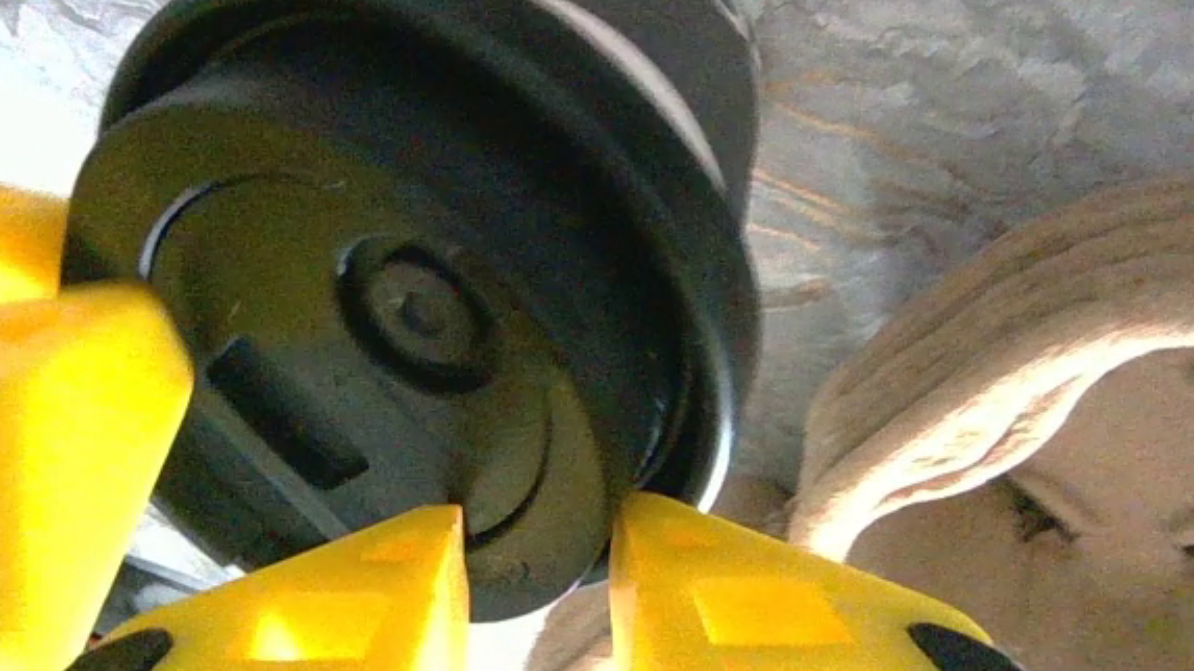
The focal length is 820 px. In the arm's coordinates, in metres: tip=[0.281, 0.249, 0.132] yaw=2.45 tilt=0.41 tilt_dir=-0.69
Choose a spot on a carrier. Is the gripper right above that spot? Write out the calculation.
Carrier: at (1028, 399)
Spot straight below the gripper: (539, 540)
Error right in the picture ≈ 0.055 m
Error up in the picture ≈ 0.001 m
Picture right, in the arm's axes = (cos(yaw), sin(yaw)) = (cos(2.45), sin(2.45)) = (-0.770, 0.638)
Picture up, in the arm's axes = (-sin(yaw), cos(yaw)) = (-0.638, -0.770)
Move = error right × picture right + error up × picture up = 0.055 × (-0.770, 0.638) + 0.001 × (-0.638, -0.770) = (-0.043, 0.034) m
Target = tip + move = (0.281, 0.249) + (-0.043, 0.034) = (0.238, 0.283) m
Distance to move = √((-0.043)² + 0.034²) = 0.055 m
Lined up (within 0.02 m)? 0.055 ≥ 0.02, so no
